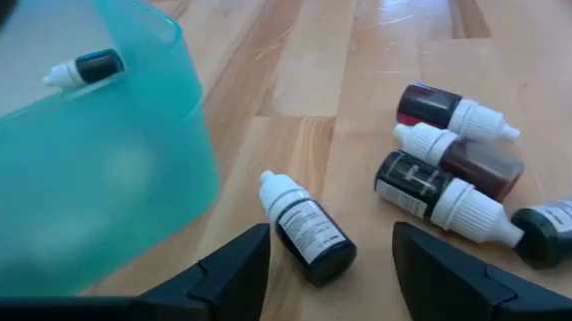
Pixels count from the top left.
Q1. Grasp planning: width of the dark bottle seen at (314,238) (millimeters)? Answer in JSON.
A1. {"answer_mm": 17}

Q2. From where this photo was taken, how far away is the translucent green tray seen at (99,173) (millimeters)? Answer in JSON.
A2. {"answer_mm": 95}

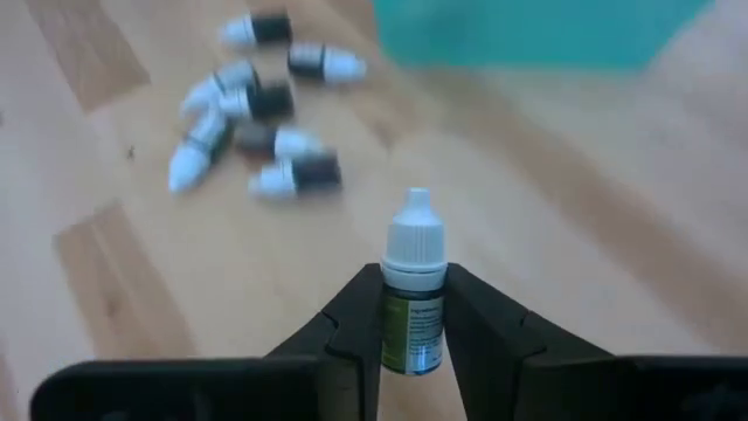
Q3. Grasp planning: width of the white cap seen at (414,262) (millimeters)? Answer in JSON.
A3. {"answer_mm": 14}

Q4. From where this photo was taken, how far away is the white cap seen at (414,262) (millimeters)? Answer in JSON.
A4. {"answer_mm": 94}

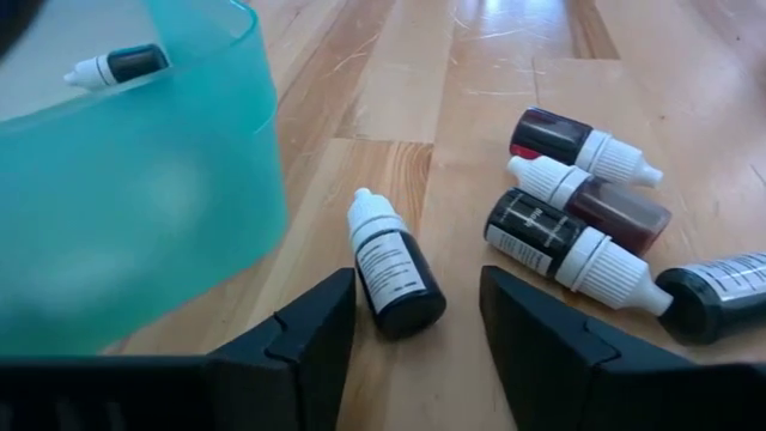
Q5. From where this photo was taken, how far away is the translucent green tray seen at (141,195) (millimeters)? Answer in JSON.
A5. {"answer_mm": 87}

